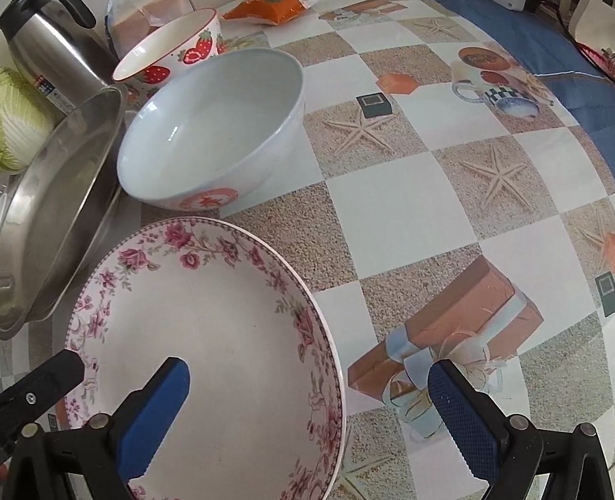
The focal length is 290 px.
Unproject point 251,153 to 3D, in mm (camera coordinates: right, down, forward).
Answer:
(-22, -38, 107)

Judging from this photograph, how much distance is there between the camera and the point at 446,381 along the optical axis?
3.37 inches

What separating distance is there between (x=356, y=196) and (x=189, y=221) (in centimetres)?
8.8

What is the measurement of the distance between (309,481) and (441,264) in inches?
4.53

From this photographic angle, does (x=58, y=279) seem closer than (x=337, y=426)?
No

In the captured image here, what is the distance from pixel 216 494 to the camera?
0.335 ft

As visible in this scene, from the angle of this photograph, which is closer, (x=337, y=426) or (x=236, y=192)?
(x=337, y=426)

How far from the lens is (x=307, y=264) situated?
0.473ft

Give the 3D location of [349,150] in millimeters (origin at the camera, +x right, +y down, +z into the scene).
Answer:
(25, -61, 166)

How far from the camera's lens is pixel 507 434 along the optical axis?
51 millimetres

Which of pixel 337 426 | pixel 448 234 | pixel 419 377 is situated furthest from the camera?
pixel 448 234

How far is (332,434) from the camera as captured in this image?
0.089m

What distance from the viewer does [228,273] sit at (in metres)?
0.141

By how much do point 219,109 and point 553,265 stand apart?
225 millimetres

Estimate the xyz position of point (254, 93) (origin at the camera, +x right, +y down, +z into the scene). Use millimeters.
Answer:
(-33, -101, 162)

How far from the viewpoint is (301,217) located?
155 mm

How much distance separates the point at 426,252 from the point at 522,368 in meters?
0.078

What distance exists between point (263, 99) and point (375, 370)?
16.5 cm

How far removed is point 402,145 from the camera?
15.9cm

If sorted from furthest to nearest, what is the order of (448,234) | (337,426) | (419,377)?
(448,234), (419,377), (337,426)

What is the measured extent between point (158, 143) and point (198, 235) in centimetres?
7.7

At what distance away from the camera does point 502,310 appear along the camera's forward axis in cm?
11.4

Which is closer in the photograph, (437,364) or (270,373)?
(437,364)
